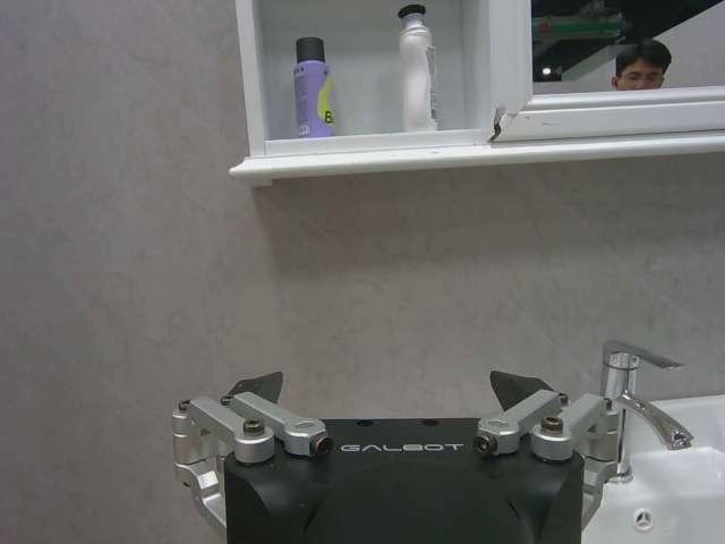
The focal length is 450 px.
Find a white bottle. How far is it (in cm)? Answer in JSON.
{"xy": [417, 71], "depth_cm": 50.8}
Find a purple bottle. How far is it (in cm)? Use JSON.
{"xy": [312, 90], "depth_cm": 51.3}
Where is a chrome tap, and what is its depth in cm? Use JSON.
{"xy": [630, 385], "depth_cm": 57.2}
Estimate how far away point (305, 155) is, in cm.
49.3
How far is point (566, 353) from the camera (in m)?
0.656
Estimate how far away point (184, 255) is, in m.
0.597
